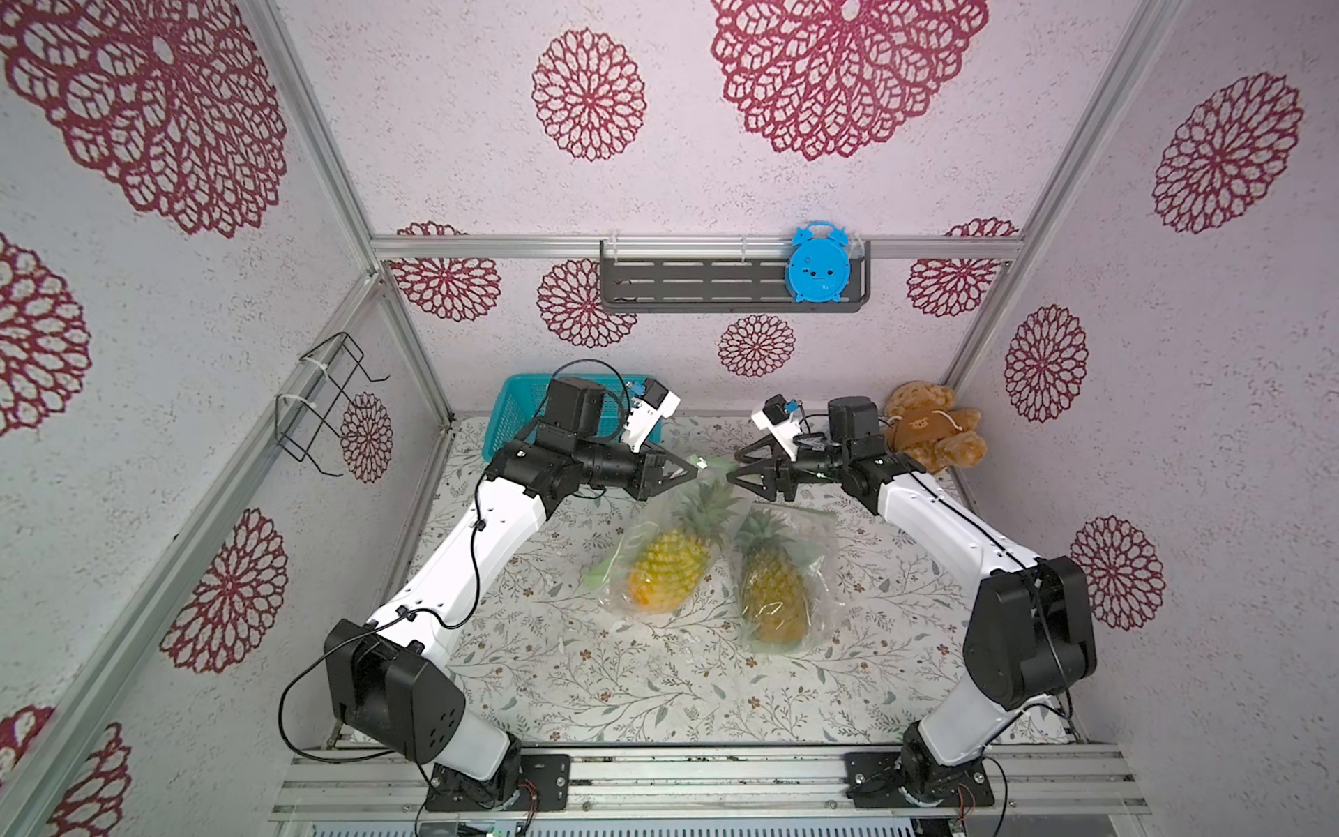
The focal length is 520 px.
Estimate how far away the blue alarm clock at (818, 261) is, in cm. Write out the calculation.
Endpoints: (787, 261), (849, 261)
Physical size ≈ 10.5 cm
Apparent size = 849 - 787 = 62 px
Depth = focal length * physical size / apparent size = 520 * 10.5 / 62 = 88.1 cm
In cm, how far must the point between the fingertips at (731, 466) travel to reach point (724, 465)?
2.5
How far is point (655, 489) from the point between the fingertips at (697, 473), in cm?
7.4
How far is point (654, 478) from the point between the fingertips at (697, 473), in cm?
9.4
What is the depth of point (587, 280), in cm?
102.0
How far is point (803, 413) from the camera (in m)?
0.715
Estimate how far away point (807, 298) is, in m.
0.904
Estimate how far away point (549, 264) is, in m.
0.989
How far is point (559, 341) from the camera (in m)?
1.123
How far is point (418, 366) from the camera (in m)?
1.125
